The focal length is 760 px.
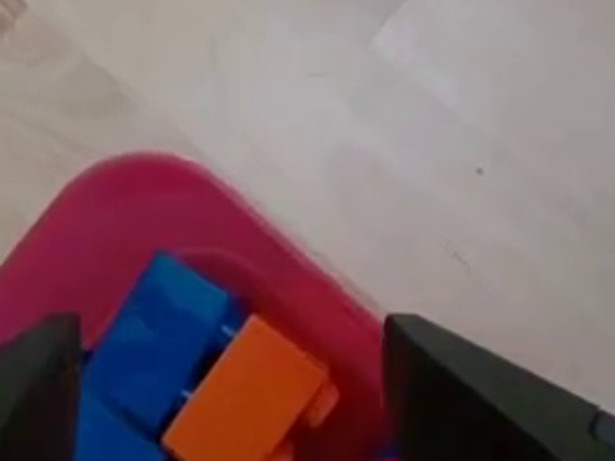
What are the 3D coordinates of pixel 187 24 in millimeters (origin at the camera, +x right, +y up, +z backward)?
(-31, 53, -190)

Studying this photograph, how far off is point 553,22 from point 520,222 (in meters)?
0.048

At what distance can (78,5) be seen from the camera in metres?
0.191

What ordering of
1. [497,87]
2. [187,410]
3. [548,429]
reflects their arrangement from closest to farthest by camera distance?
[548,429] → [187,410] → [497,87]

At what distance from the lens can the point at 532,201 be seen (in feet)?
0.602

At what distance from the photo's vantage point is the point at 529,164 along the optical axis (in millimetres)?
184

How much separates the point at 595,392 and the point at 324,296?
0.200 ft

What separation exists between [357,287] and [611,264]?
0.180 ft

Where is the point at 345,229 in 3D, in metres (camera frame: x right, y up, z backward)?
(0.008, 0.000, -0.184)

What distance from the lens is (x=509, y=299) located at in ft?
0.595

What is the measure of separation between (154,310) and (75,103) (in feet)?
0.233

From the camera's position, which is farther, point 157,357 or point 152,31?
point 152,31

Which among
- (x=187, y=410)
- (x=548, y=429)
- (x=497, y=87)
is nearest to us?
(x=548, y=429)

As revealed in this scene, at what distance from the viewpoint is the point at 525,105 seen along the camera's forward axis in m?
0.186

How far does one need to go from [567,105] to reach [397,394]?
107 millimetres

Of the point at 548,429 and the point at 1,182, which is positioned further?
the point at 1,182

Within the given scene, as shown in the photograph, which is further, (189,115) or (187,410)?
(189,115)

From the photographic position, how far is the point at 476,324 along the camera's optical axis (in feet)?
0.594

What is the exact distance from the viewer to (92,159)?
187 millimetres

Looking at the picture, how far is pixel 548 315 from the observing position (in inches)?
7.12

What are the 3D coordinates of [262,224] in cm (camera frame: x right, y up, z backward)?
(-1.2, 0.1, -18.1)

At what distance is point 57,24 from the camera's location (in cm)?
19.1

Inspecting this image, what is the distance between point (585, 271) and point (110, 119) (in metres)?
0.117
